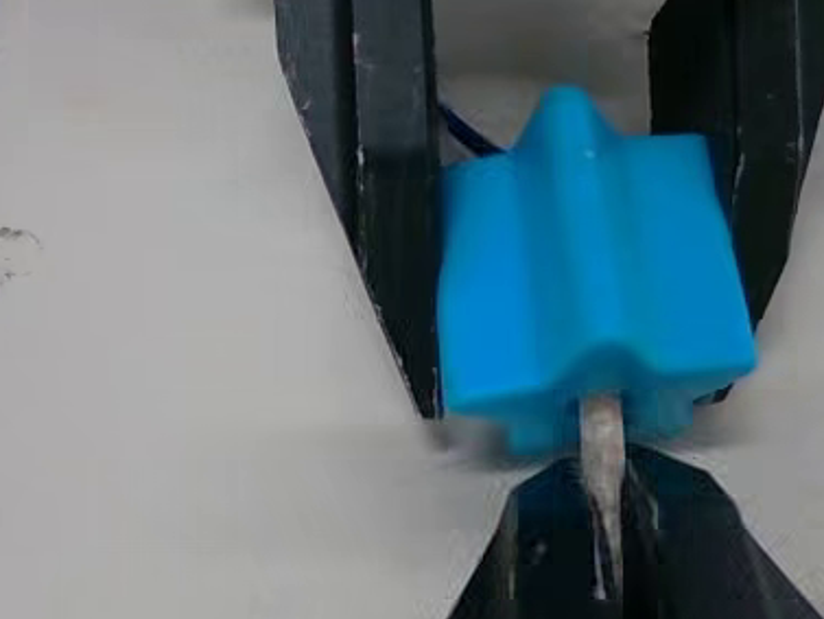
Query: I need the width of the blue block. Use centimetres. Just the number.
Result: 3.1
Query: What distance is the blue block from the camera at (centimetres)? Just the number.
Result: 8.5
